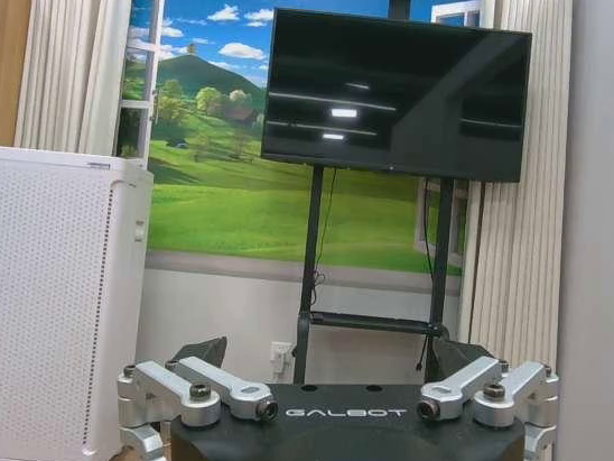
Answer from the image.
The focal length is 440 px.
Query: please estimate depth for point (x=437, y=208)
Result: 184.8 cm
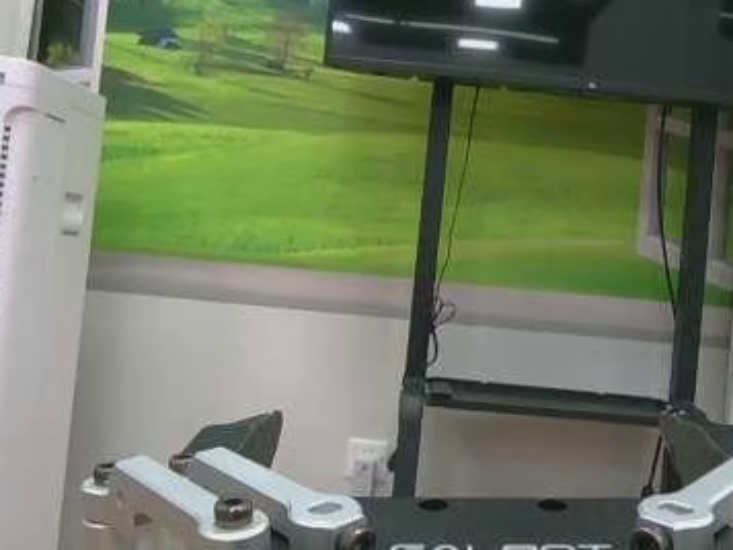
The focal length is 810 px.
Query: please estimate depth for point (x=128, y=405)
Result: 176.4 cm
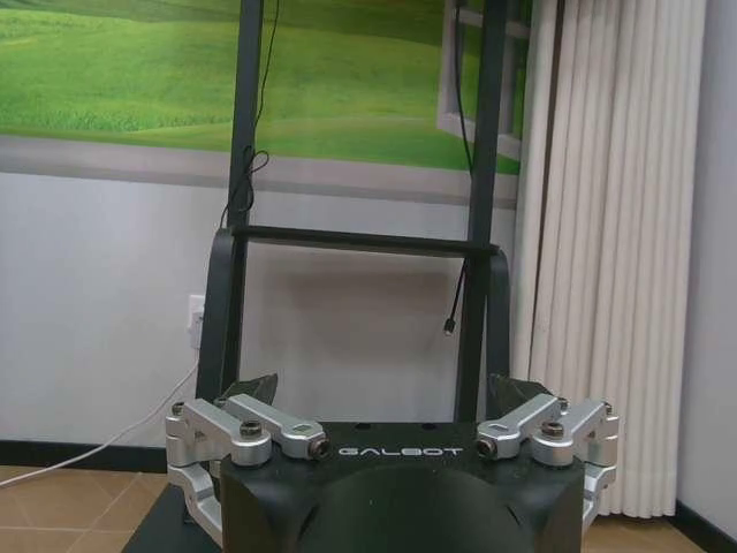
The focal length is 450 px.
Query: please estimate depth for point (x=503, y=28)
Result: 96.4 cm
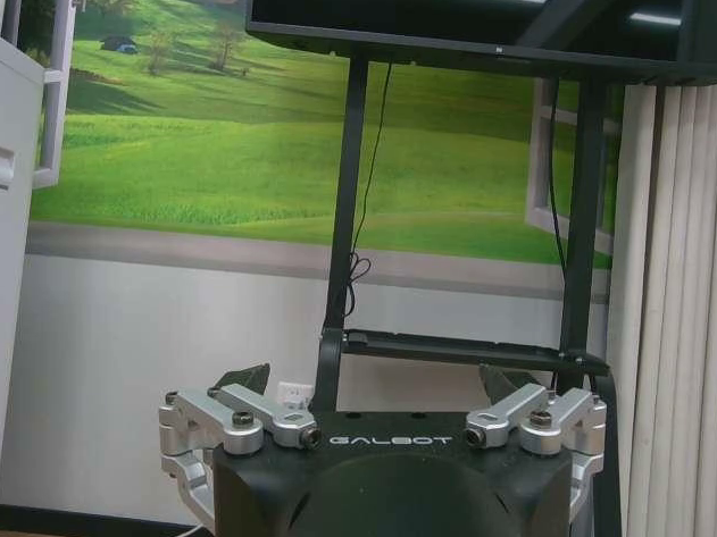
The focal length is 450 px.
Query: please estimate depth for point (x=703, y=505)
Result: 91.4 cm
